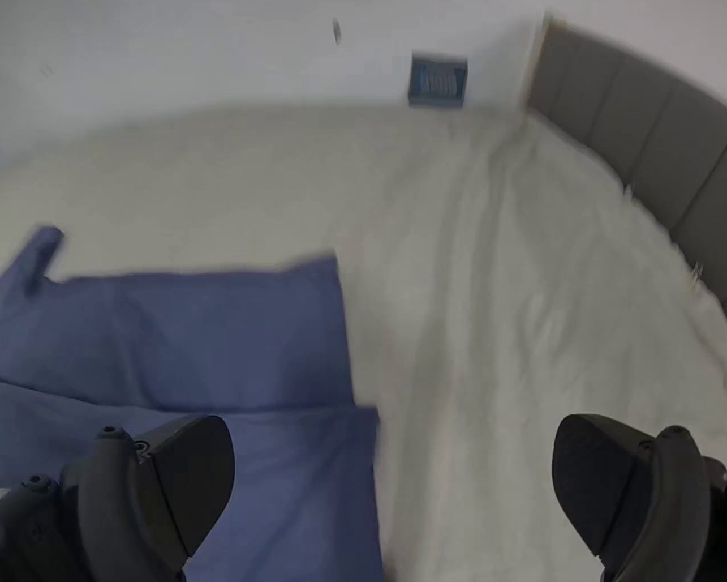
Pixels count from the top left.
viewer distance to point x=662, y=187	381 mm.
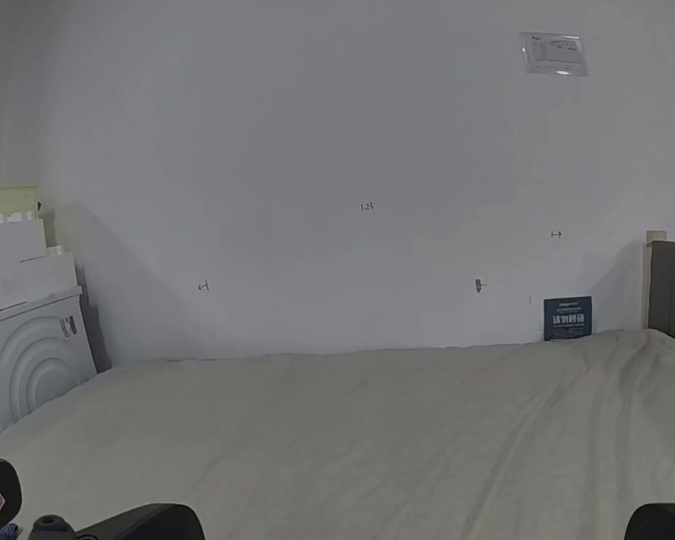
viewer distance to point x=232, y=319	1368 mm.
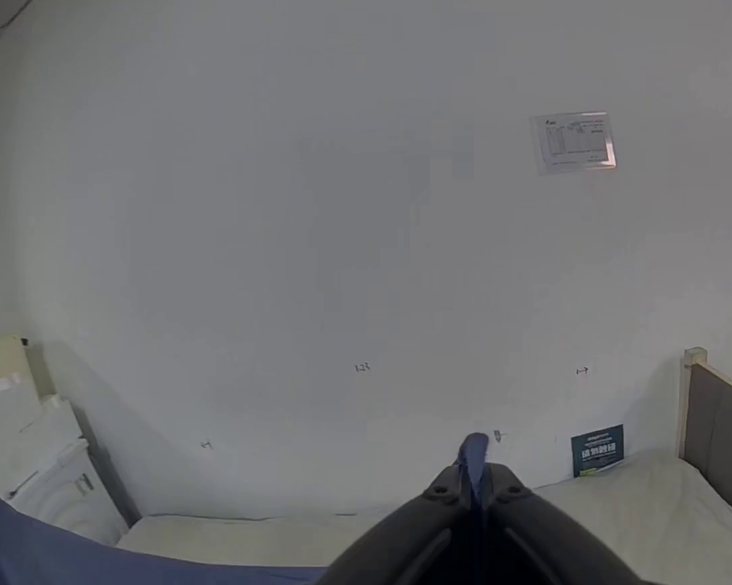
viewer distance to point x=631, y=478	809 mm.
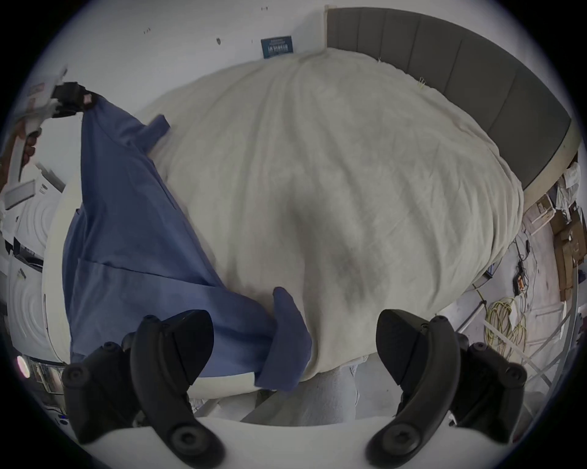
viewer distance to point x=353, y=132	225 mm.
